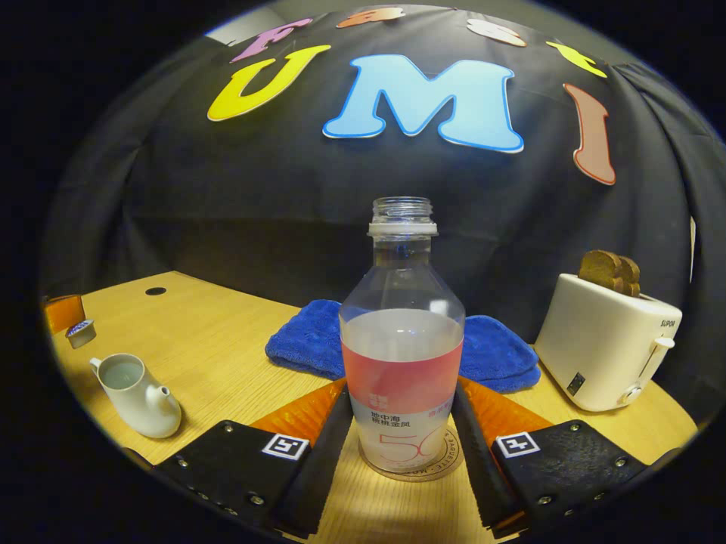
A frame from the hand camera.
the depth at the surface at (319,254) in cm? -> approx. 41.1 centimeters
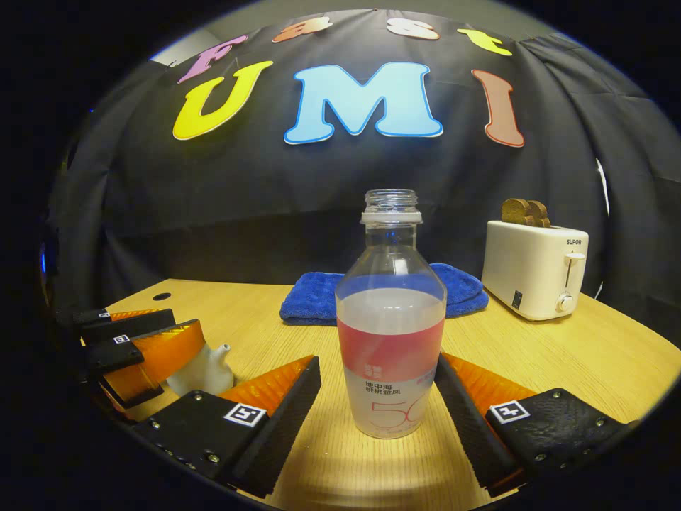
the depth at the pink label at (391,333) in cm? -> approx. 8.4 centimeters
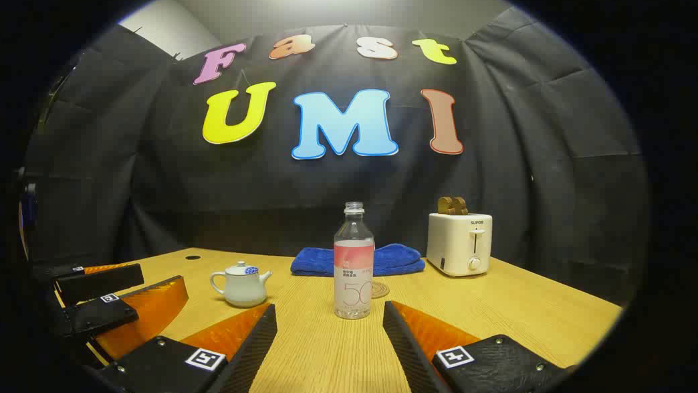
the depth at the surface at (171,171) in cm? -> approx. 60.6 centimeters
